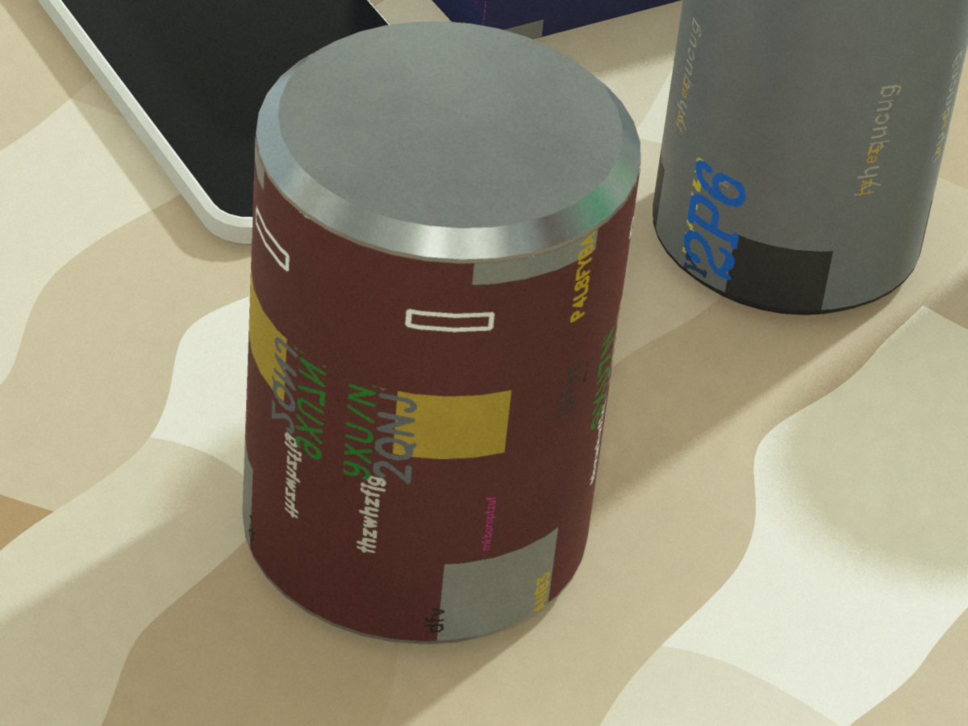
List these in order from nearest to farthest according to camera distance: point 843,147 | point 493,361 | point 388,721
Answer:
point 493,361
point 388,721
point 843,147

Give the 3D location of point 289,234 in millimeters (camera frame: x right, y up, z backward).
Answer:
(-36, 24, -552)

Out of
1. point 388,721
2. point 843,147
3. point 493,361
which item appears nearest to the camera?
point 493,361

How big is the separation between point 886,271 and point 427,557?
163mm

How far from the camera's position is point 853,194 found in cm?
67.3

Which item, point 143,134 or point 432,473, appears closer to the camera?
point 432,473

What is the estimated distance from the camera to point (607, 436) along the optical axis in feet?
2.175

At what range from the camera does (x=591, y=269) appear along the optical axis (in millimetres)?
556

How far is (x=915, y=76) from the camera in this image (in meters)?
0.655

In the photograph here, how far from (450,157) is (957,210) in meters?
0.221

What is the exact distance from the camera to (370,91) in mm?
568

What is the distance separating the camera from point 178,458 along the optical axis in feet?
2.120

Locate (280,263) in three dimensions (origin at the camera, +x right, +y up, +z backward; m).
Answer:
(-0.039, 0.019, -0.559)

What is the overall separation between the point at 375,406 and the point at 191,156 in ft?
0.557

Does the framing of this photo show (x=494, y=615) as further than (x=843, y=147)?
No

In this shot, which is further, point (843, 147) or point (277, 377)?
point (843, 147)

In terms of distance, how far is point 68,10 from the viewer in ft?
2.483

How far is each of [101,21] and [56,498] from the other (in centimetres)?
16.7

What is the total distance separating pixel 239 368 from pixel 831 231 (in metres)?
0.140

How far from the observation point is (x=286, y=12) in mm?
764

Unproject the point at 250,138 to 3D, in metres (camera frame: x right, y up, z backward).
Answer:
(-0.057, 0.055, -0.722)

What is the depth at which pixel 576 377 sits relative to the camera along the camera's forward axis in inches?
22.57

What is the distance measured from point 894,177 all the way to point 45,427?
20.0 centimetres
